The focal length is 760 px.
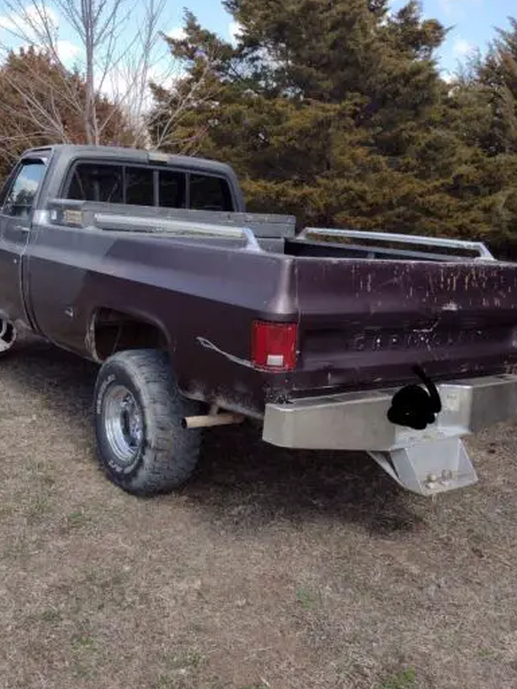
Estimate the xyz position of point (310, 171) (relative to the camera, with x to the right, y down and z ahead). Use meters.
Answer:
(0.93, -3.11, 13.68)

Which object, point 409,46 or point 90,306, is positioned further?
point 409,46

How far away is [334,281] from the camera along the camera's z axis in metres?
3.26

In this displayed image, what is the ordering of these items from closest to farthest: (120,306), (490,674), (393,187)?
(490,674) < (120,306) < (393,187)

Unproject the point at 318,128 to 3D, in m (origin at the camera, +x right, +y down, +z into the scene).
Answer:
(1.01, -3.65, 12.86)

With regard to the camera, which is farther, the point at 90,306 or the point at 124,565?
the point at 90,306

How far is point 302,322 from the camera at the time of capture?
316cm

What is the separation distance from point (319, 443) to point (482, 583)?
100 centimetres

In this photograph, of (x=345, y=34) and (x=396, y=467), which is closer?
(x=396, y=467)

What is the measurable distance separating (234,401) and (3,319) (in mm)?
3269

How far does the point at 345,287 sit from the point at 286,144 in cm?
1023

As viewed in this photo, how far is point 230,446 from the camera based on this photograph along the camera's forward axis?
16.4 feet

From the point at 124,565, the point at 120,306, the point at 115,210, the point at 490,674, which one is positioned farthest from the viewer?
the point at 115,210

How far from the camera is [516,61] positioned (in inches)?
903

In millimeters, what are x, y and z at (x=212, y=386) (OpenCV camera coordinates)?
(-216, 197, 3501)

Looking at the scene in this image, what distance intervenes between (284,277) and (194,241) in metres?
1.10

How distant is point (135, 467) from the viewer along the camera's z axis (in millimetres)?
3915

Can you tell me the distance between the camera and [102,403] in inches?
168

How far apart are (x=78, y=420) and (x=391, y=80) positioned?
36.4 ft

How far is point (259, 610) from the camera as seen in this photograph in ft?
10.1

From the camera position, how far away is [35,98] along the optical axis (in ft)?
37.6

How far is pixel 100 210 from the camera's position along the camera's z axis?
15.9ft

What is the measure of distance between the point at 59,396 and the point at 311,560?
3026 mm
